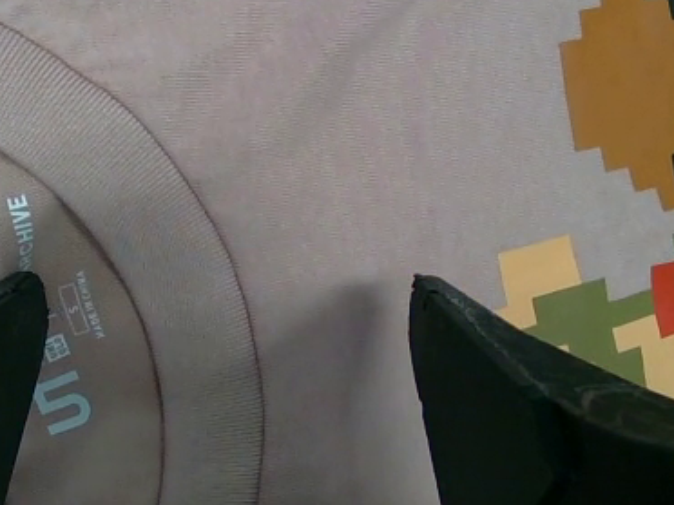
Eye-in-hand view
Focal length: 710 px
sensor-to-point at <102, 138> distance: 5.6 in
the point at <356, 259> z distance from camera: 6.5 in
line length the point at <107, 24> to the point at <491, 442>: 4.3 in
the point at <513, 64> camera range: 6.9 in
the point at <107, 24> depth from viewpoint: 5.6 in
